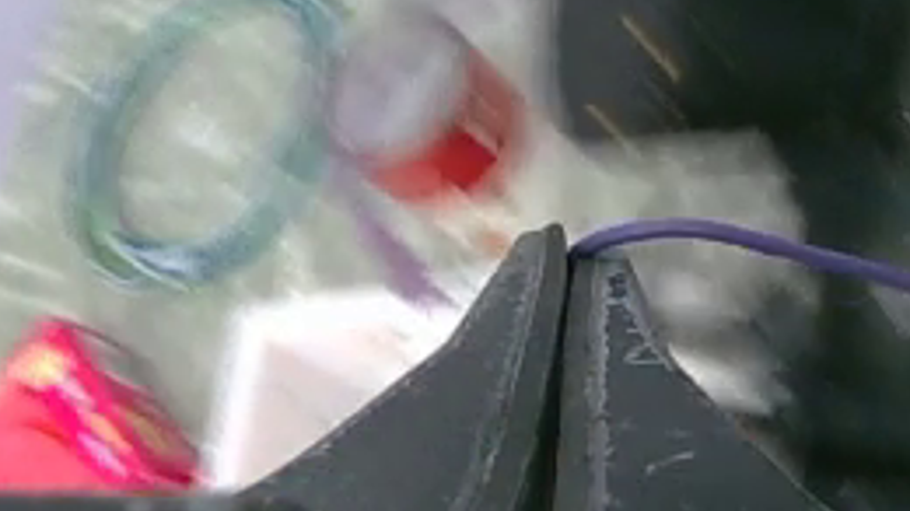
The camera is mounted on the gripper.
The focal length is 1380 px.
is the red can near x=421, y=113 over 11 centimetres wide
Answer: No.
